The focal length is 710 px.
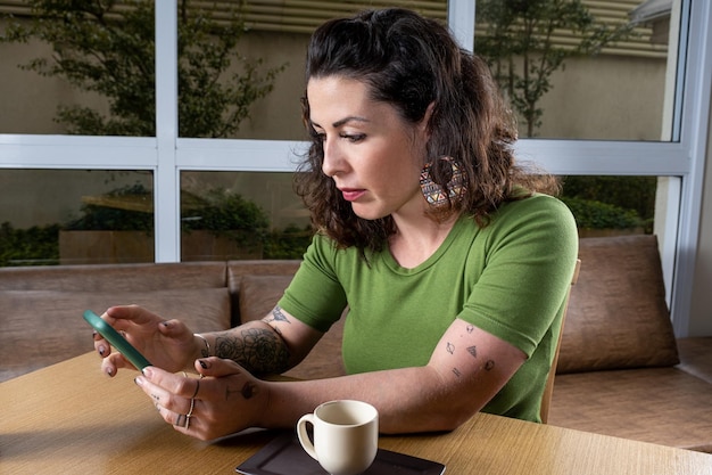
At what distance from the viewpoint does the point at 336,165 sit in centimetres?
121

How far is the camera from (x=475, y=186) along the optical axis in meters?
1.24

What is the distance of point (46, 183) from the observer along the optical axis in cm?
237

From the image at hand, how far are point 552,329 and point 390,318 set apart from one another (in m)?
0.29

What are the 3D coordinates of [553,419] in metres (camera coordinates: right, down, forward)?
(0.55, 0.51, 1.99)

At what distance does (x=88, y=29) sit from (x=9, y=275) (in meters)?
0.87

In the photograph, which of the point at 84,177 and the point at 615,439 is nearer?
the point at 615,439

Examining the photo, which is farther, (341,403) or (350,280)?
(350,280)

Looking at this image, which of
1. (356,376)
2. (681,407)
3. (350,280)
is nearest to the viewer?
(356,376)

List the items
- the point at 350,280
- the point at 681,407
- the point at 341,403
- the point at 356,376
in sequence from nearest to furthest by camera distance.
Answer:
1. the point at 341,403
2. the point at 356,376
3. the point at 350,280
4. the point at 681,407

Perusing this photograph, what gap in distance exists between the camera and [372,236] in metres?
1.39

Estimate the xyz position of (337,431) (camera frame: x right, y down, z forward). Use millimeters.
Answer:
(-21, 214, 791)

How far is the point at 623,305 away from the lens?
2518 mm

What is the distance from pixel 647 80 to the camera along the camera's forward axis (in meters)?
2.94

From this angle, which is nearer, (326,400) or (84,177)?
(326,400)

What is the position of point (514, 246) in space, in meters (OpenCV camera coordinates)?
(0.25, 0.01, 1.14)

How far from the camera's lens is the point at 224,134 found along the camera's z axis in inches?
98.9

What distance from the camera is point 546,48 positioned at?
2.86m

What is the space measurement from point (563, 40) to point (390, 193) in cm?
194

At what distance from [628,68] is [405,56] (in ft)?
6.68

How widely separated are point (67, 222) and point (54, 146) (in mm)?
273

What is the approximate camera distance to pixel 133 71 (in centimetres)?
245

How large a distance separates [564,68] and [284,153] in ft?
3.99
